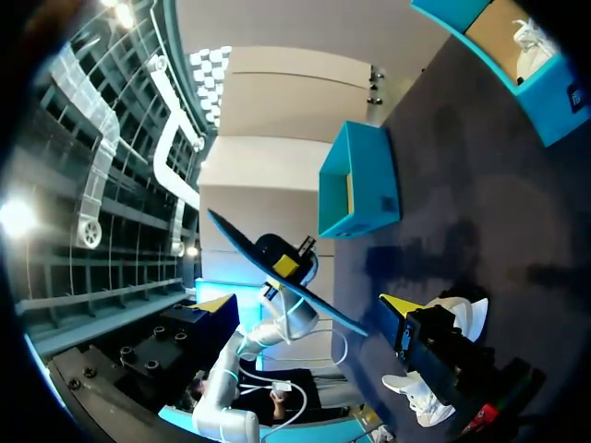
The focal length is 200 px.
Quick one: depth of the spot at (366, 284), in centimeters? 64.3 centimeters.
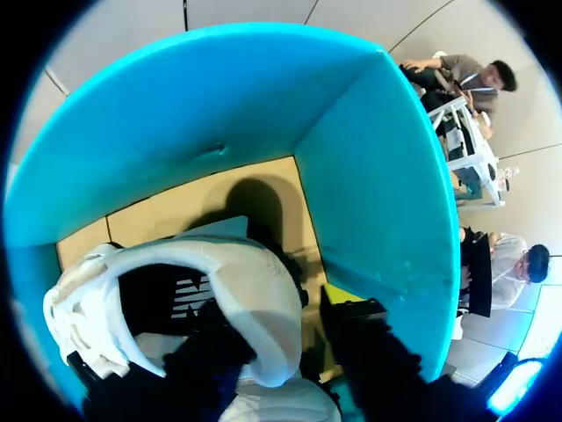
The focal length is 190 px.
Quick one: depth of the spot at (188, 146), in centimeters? 9.0 centimeters.
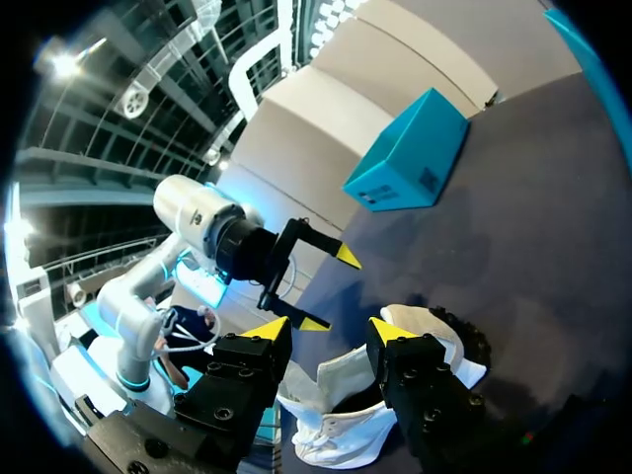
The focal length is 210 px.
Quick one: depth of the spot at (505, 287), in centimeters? 16.6 centimeters.
